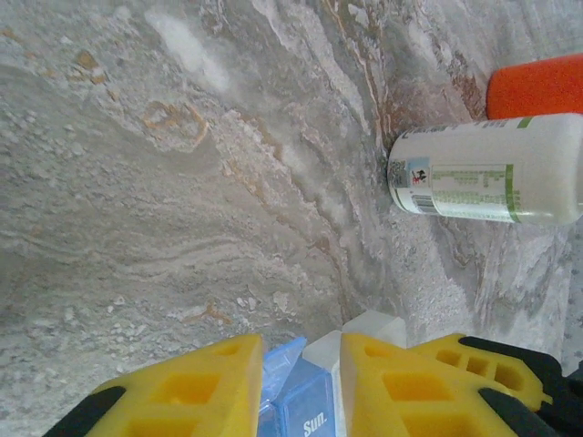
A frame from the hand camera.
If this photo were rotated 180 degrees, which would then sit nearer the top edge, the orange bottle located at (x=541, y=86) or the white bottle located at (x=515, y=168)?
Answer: the white bottle
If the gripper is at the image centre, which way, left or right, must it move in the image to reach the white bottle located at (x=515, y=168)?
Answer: right
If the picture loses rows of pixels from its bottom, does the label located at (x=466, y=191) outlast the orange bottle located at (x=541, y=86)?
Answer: no
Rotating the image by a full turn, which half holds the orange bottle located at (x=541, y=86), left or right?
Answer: right
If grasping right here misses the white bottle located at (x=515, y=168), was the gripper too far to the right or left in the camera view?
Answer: left
